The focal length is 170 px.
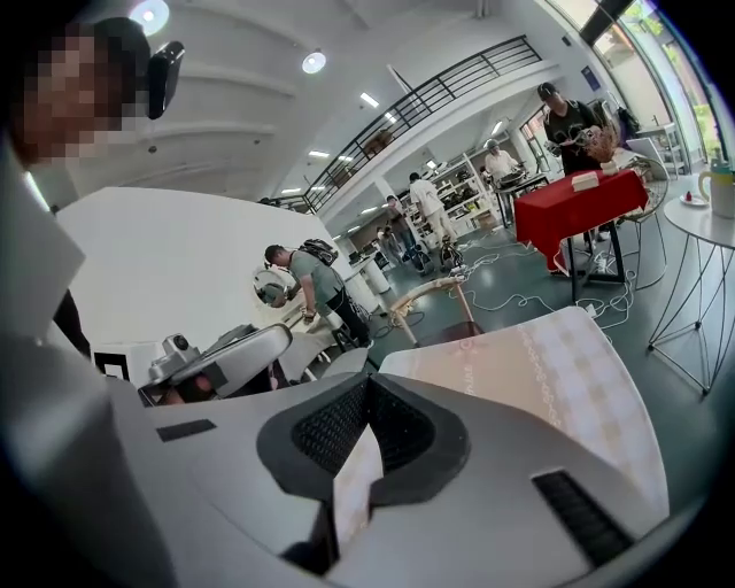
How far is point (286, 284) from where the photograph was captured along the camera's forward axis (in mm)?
2456

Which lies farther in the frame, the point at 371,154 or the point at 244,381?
the point at 371,154

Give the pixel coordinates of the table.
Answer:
(552, 356)

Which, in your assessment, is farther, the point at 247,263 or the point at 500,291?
the point at 247,263

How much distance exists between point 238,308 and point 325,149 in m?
6.36

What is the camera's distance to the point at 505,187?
1.96 metres

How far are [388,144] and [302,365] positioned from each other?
510.7cm

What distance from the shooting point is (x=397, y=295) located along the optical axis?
3020 mm

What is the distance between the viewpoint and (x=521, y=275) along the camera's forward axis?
1448mm

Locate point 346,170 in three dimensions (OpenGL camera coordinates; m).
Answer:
(-0.711, 3.565, -4.577)

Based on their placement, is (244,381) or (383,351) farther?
(383,351)

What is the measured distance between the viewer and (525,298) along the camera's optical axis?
1194 millimetres

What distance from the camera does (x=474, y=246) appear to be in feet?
9.41

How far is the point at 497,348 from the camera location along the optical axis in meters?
0.37

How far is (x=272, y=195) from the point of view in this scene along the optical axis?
611.2 centimetres

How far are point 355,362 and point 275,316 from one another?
1582 millimetres

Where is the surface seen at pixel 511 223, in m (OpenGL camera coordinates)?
(2.652, 1.253, -2.624)

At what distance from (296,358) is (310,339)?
0.19 m
